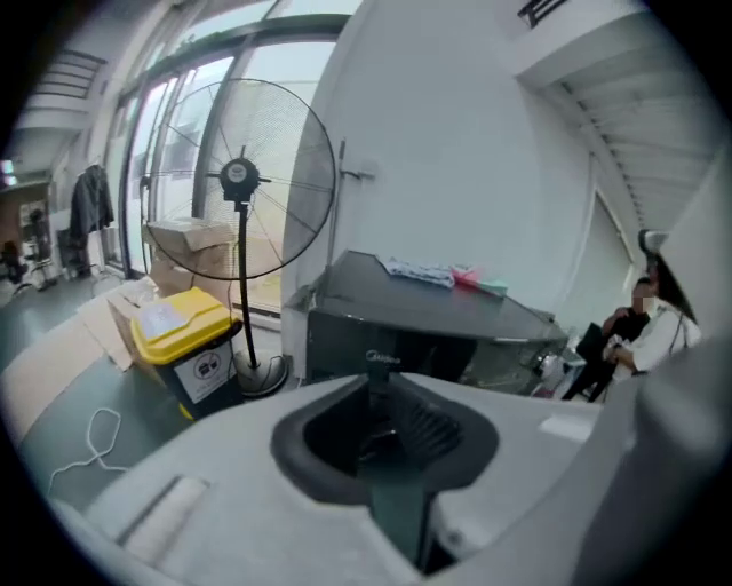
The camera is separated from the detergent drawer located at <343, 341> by 8.7 inches.
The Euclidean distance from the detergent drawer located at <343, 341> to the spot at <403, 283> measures 8.6 inches.
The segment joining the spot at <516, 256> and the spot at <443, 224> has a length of 24.7 inches.
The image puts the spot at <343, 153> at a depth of 27.0 inches.
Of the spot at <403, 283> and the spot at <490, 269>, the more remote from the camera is the spot at <490, 269>.
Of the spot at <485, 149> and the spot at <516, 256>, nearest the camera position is the spot at <485, 149>.
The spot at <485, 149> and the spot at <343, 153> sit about 32.1 inches from each other.
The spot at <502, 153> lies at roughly 28.9 inches from the camera.
